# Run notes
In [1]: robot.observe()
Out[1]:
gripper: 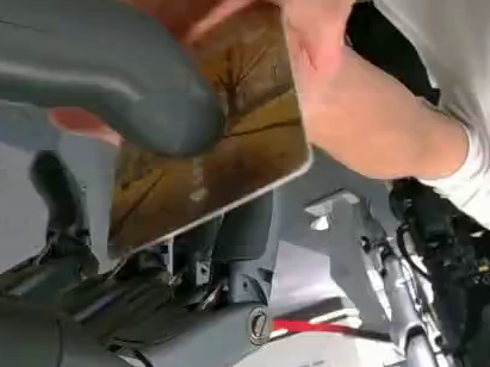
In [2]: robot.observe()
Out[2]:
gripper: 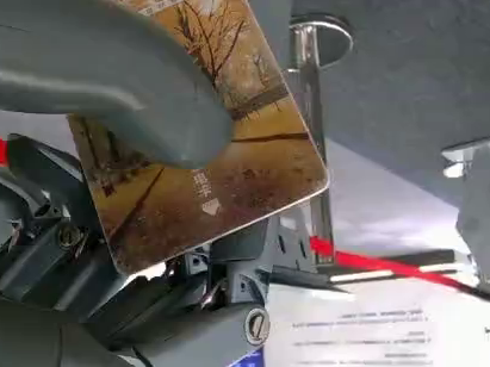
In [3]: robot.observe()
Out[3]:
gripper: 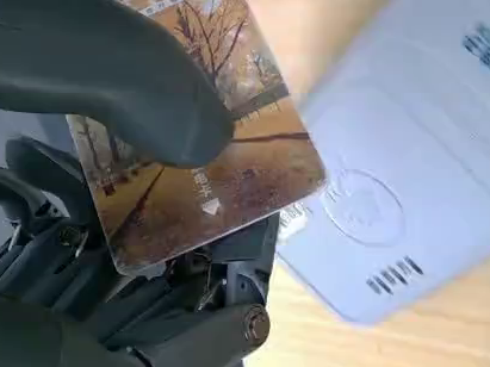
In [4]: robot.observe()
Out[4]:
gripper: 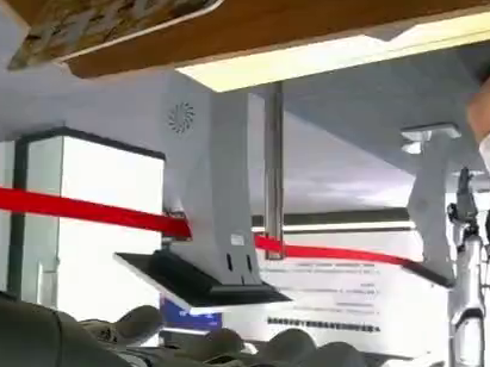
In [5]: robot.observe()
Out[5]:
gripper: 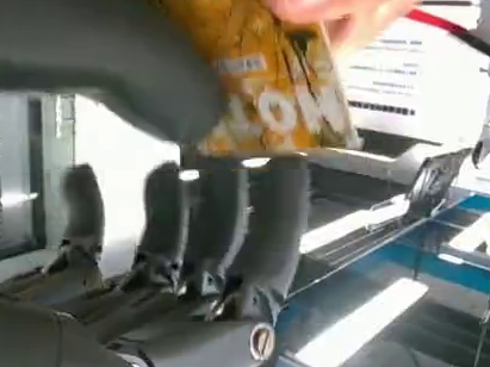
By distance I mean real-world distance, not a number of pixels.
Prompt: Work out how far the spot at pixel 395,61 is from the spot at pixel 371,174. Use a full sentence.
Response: The spot at pixel 395,61 and the spot at pixel 371,174 sit about 5.1 feet from each other.

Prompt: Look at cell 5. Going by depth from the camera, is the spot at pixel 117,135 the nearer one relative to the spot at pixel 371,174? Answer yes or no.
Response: yes

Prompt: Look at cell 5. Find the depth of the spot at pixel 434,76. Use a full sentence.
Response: Relative to the camera, the spot at pixel 434,76 sits at a depth of 22.0 feet.

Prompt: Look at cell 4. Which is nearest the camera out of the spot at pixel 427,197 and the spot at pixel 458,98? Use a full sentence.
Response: Of the spot at pixel 427,197 and the spot at pixel 458,98, the camera is closer to the spot at pixel 458,98.

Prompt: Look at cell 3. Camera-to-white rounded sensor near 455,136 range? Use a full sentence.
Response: The camera sees the white rounded sensor near 455,136 at a depth of 0.6 feet.

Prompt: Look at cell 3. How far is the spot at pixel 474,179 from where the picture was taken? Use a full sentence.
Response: From the lens, the spot at pixel 474,179 is about 0.6 feet away.

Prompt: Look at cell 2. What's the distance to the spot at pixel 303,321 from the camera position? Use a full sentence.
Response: From where the picture was taken, the spot at pixel 303,321 is about 25.4 feet away.

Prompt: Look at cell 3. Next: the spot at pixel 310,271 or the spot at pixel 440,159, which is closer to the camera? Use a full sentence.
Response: The nearer to the camera, of the spot at pixel 310,271 and the spot at pixel 440,159, is the spot at pixel 440,159.

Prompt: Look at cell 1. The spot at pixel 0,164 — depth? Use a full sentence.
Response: The distance from the camera to the spot at pixel 0,164 is 7.1 feet.

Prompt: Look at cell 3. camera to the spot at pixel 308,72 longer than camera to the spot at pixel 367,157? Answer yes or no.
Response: yes

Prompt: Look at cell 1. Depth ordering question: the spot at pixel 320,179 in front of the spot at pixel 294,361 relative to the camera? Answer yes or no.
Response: yes

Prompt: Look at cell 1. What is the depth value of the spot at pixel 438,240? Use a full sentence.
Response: The picture puts the spot at pixel 438,240 at a depth of 6.0 feet.

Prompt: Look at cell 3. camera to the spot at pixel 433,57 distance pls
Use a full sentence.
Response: The depth at the spot at pixel 433,57 is 0.6 feet.

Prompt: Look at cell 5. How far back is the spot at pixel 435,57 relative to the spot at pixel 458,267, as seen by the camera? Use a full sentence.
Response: Behind the spot at pixel 458,267, at a greater camera distance, sits the spot at pixel 435,57, by 7.7 feet.

